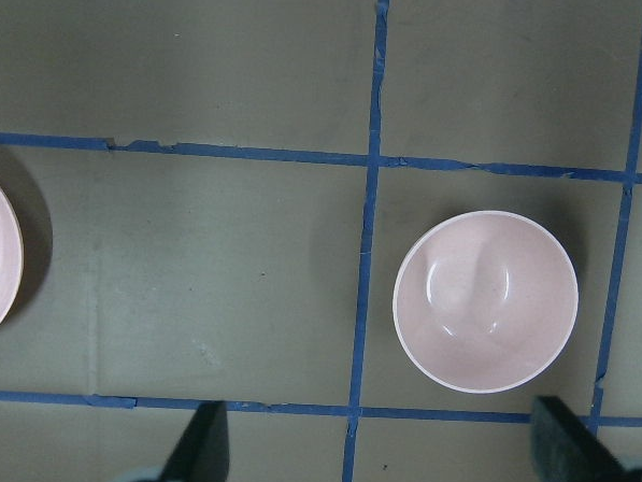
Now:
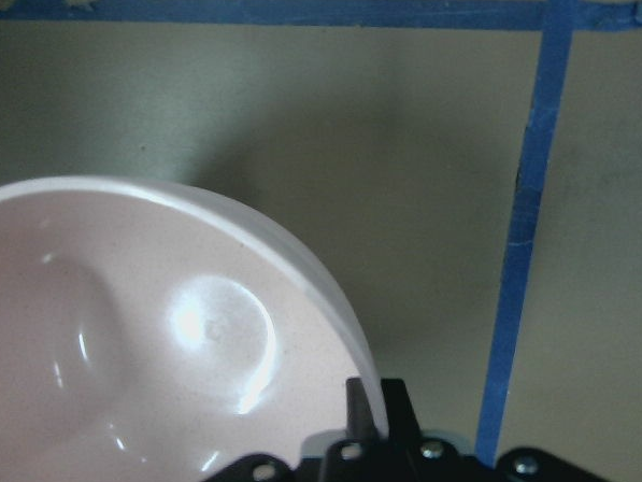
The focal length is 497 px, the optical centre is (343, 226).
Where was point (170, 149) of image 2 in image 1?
[203, 212]
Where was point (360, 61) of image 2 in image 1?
[295, 175]
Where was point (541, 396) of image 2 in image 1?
[380, 328]
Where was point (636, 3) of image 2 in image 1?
[399, 157]
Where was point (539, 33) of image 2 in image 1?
[366, 167]
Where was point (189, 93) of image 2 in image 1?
[216, 186]
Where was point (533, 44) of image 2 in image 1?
[364, 171]
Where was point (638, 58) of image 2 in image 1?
[403, 177]
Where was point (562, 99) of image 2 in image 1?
[377, 192]
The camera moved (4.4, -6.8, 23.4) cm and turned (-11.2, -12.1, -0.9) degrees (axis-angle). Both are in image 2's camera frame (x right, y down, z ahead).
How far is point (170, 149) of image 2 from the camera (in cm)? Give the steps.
Match in image 1: (203, 212)
Lens distortion: small
Corrected for the turn = (203, 212) rotated by (11.2, 12.1, 0.9) degrees = (311, 114)
Parallax in x = 311 − 170 = 141 px
Pixels from centre = 311 − 343 = -32 px
Depth = (focal length × move right − pixels from centre × move ahead) / parallax = (497 × 4.4 − (-32) × 23.4) / 141 = (2186.8 − (-748.8)) / 141 = 2935.6 / 141 = 20.8 cm
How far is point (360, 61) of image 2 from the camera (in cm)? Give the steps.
Match in image 1: (295, 175)
Lens distortion: small
Corrected for the turn = (295, 175) rotated by (11.2, 12.1, 0.9) degrees = (403, 73)
Parallax in x = 403 − 360 = 43 px
Pixels from centre = 403 − 343 = 60 px
Depth = (focal length × move right − pixels from centre × move ahead) / parallax = (497 × 4.4 − 60 × 23.4) / 43 = (2186.8 − 1404) / 43 = 782.8 / 43 = 18.2 cm
